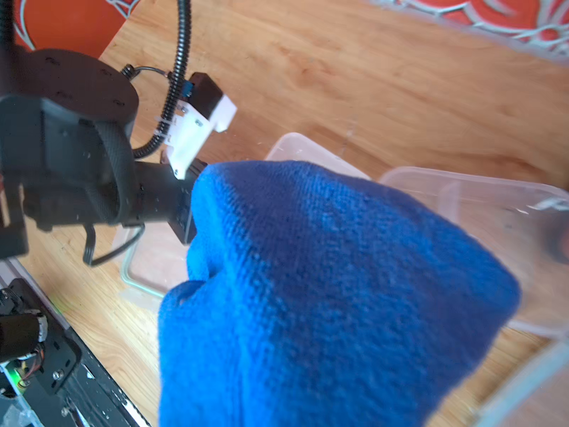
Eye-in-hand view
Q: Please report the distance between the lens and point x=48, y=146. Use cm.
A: roughly 12.7 cm
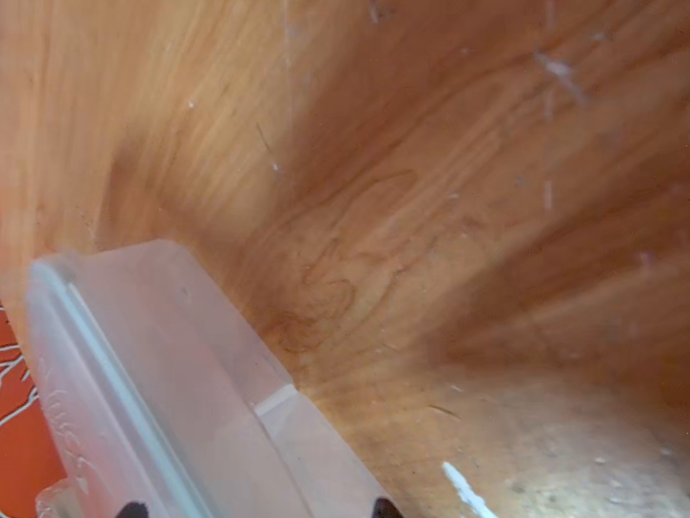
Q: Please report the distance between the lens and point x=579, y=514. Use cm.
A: roughly 10.7 cm
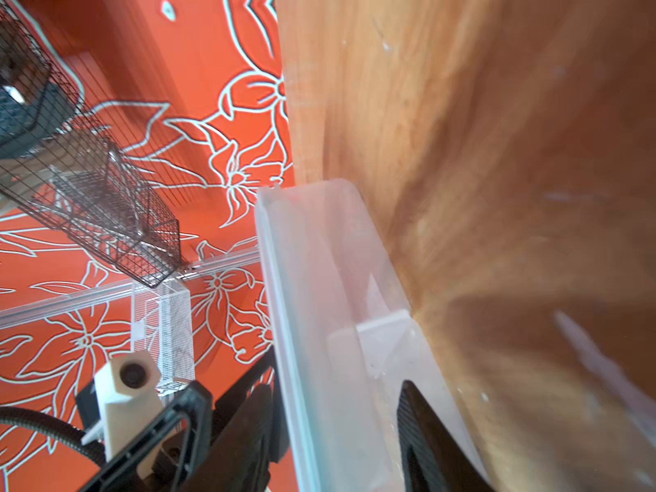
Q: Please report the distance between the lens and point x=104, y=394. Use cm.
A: roughly 19.4 cm
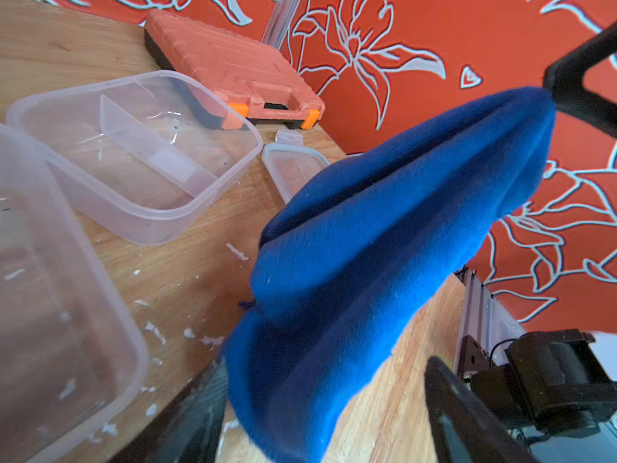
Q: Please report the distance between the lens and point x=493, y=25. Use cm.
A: roughly 43.0 cm
